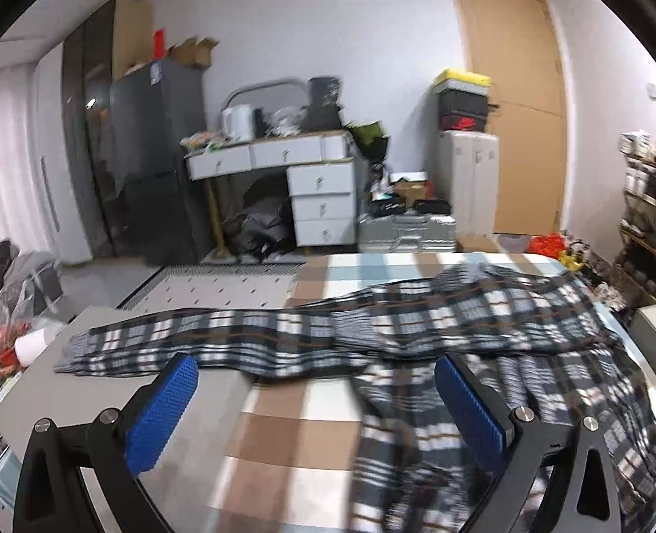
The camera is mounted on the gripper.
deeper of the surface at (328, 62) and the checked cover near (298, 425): The surface at (328, 62)
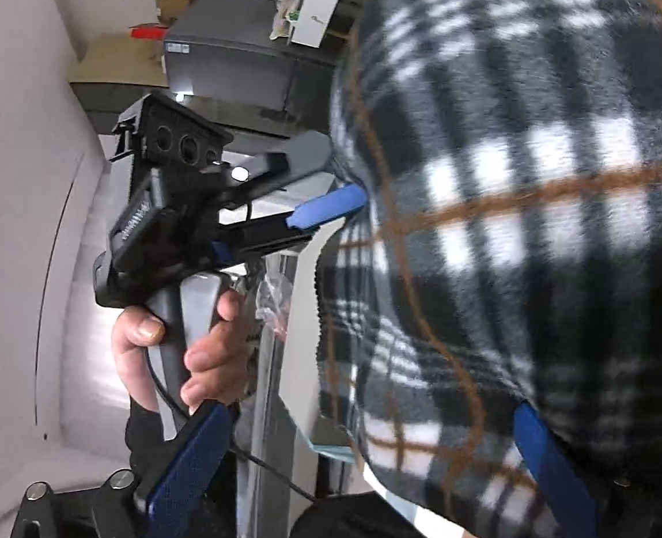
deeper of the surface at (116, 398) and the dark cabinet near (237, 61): The surface at (116, 398)
